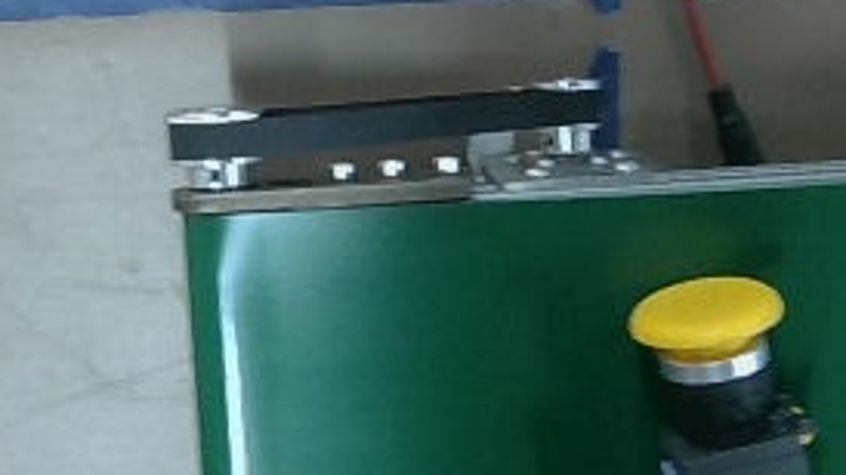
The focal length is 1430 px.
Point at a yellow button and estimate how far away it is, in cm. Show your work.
Position in the image: (702, 316)
Endpoints: (631, 319), (779, 319)
Span in pixels = 779 - 631 = 148 px
Actual span: about 3.8 cm
Distance from the camera = focal length * actual span / span in pixels = 1430 * 3.8 / 148 = 36.7 cm
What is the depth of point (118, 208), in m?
0.454
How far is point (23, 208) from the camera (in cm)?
45.4
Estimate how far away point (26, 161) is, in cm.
45.1
